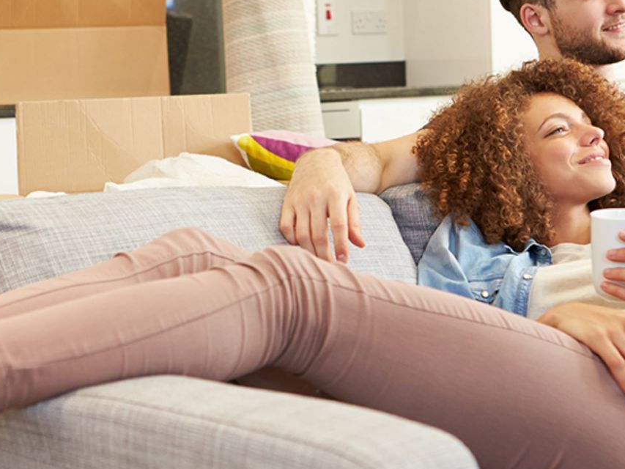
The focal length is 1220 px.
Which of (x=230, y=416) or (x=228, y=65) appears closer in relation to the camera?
(x=230, y=416)

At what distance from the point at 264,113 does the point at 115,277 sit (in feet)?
6.27

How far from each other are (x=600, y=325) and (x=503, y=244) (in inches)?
19.8

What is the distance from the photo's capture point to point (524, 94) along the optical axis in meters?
1.83

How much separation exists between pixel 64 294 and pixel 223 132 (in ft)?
3.52

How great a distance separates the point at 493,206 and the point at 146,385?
0.82 metres

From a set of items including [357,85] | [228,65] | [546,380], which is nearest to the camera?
[546,380]

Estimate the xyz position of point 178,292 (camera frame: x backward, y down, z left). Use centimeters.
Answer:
(-108, 5, 12)

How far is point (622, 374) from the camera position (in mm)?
1188

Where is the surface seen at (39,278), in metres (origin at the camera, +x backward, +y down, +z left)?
(-1.40, 0.05, 0.32)

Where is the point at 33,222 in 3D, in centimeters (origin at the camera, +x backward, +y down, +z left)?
(-146, -1, 34)

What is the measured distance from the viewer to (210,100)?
219 cm

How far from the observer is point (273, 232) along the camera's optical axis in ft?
5.32

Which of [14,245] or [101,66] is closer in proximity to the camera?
[14,245]

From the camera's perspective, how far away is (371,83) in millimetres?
4433

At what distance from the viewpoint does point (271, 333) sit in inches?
43.2

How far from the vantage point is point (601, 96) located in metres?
1.85

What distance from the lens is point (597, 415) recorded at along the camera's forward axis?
1161 mm

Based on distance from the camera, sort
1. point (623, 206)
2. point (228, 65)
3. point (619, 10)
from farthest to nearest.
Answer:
point (228, 65) > point (619, 10) > point (623, 206)

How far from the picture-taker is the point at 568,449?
115cm

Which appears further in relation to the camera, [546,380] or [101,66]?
[101,66]

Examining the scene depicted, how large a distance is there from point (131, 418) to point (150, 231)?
1.89 feet

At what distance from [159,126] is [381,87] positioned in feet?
6.79
